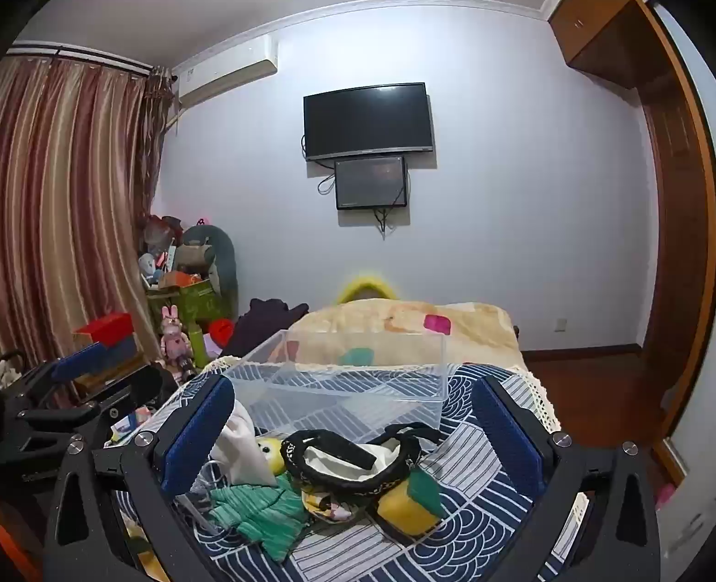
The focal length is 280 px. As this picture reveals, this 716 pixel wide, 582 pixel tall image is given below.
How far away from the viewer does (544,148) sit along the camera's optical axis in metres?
1.26

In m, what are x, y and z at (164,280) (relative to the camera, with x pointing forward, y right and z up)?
(1.395, -1.135, 0.069)

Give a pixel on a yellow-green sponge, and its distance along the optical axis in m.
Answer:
(412,501), 0.148 m

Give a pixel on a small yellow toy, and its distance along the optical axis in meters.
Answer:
(270, 451), 0.229 meters

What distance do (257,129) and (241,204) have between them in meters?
0.53

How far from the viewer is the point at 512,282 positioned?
59.30 inches

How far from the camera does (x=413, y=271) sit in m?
1.61

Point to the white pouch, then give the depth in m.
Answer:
[237, 448], 0.194 m

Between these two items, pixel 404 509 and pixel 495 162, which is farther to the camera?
pixel 495 162

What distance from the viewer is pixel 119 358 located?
0.84 meters

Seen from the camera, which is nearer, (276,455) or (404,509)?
(404,509)

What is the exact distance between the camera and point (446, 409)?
31.2 centimetres

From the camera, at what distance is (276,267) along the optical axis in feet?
5.83

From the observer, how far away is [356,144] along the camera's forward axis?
1432 millimetres

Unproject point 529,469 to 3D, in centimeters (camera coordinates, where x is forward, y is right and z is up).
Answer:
(6.0, 5.1, -5.2)

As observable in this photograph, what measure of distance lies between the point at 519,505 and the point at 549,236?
1.66 meters

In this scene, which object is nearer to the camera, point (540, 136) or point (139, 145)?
point (540, 136)

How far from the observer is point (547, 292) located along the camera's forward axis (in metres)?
1.47

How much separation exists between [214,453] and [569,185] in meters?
1.94

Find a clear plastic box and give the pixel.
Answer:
(346,391)

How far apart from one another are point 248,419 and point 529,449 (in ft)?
0.79

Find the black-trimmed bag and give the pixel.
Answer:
(355, 460)
